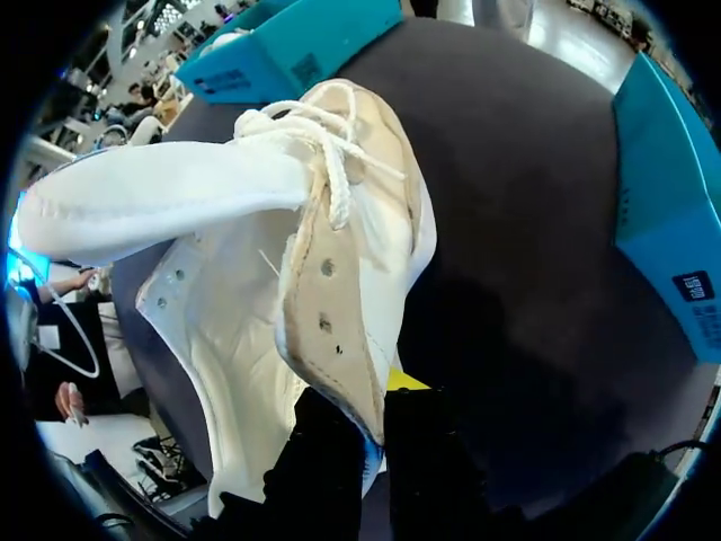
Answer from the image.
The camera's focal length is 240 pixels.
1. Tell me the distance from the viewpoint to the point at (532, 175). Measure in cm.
About 18 cm.
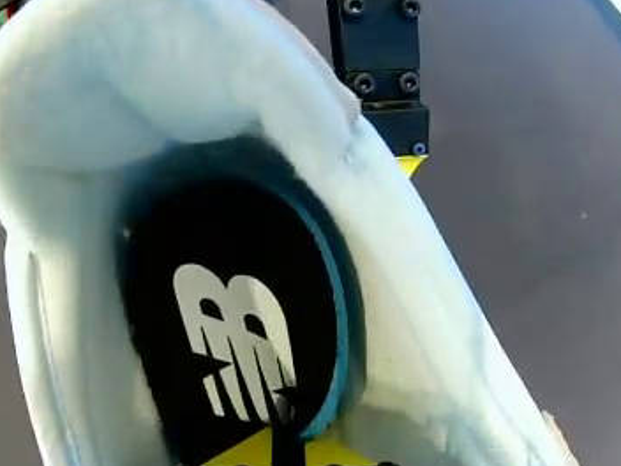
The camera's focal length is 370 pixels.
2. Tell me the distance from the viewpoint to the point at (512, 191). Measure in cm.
About 16 cm.
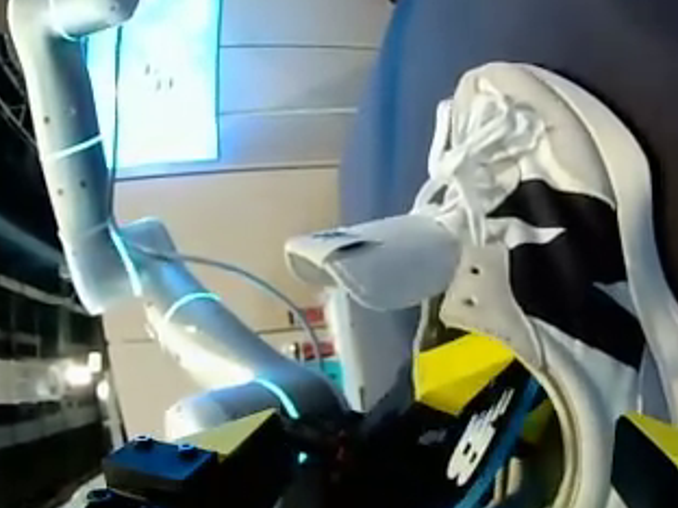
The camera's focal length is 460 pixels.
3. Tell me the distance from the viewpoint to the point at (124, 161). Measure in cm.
About 197 cm.
